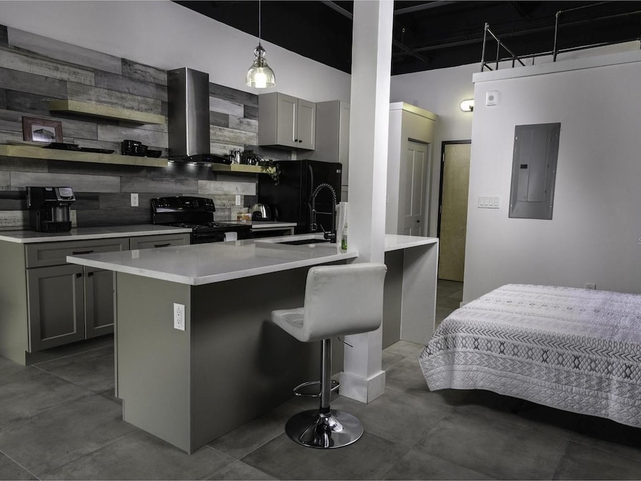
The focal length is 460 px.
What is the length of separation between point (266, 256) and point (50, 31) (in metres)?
2.86

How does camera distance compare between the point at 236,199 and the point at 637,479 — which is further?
the point at 236,199

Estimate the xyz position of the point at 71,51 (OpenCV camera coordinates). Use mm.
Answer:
(-2102, -1597, 3899)

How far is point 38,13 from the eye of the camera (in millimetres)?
3677

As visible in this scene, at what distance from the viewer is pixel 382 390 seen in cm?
298

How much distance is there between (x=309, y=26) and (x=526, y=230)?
398 centimetres

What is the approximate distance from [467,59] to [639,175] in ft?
11.3

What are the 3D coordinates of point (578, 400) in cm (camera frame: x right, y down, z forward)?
(134, 83, 238)

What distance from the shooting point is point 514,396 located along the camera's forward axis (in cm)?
254

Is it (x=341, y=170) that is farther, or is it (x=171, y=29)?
(x=341, y=170)

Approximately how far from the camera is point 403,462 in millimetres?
2194

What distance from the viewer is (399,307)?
4092mm

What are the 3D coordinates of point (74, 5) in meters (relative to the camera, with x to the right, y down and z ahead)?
(-2.07, -1.98, 3.89)

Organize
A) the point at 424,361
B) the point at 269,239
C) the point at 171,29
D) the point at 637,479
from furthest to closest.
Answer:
the point at 171,29 > the point at 269,239 > the point at 424,361 > the point at 637,479

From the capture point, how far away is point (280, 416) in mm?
2645

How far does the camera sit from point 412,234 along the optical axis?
711 cm

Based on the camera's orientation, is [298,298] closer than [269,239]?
Yes

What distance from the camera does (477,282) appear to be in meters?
5.14

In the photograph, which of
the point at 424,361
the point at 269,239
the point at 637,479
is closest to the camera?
the point at 637,479

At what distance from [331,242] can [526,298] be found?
1.45 metres

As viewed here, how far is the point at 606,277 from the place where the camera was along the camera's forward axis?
440 centimetres

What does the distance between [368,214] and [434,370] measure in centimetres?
102

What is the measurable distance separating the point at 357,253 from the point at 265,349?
817 millimetres
